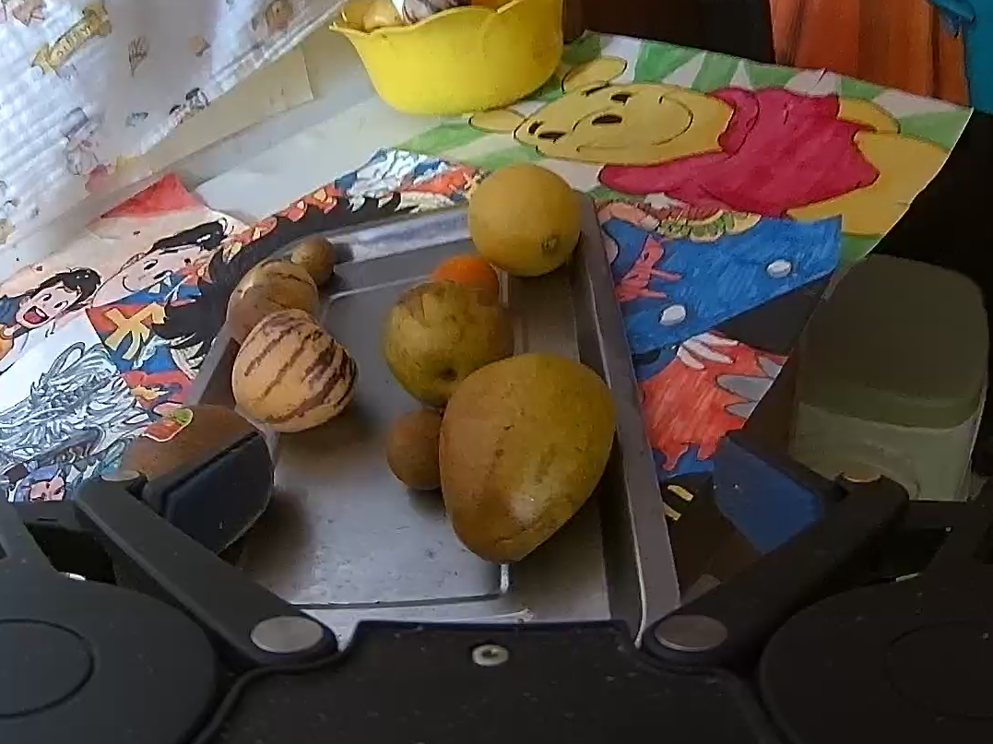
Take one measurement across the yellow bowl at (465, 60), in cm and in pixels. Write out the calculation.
Physical span ≈ 16.3 cm
Edge pixels: (365, 68), (562, 22)
Apparent span = √((562 - 365)² + (68 - 22)²) = 202 px
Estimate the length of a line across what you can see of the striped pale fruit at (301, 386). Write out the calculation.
Physical span ≈ 4.8 cm
Edge pixels: (247, 337), (334, 416)
Apparent span = √((334 - 247)² + (416 - 337)²) = 118 px
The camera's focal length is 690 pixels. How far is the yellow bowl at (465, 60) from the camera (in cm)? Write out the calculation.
Depth = focal length · physical span / apparent span = 690 · 16.3 / 202 = 55.7 cm
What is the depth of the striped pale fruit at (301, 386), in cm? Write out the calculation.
Depth = focal length · physical span / apparent span = 690 · 4.8 / 118 = 28.1 cm
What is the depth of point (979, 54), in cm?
54.9
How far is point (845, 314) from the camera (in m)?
0.632
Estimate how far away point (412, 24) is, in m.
0.478
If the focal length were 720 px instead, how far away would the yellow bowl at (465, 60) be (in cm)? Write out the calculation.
Depth = focal length · physical span / apparent span = 720 · 16.3 / 202 = 58.1 cm
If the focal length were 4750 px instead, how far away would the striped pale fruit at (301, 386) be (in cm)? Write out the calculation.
Depth = focal length · physical span / apparent span = 4750 · 4.8 / 118 = 193.2 cm
